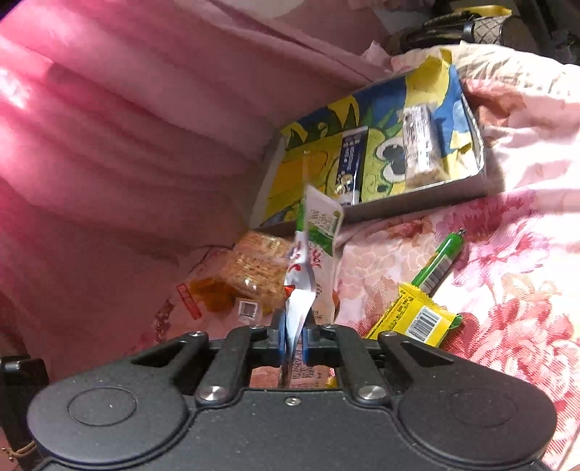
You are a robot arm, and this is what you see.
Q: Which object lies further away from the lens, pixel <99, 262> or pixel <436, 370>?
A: pixel <99, 262>
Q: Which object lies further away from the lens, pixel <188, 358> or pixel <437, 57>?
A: pixel <437, 57>
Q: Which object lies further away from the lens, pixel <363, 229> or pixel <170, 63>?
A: pixel <170, 63>
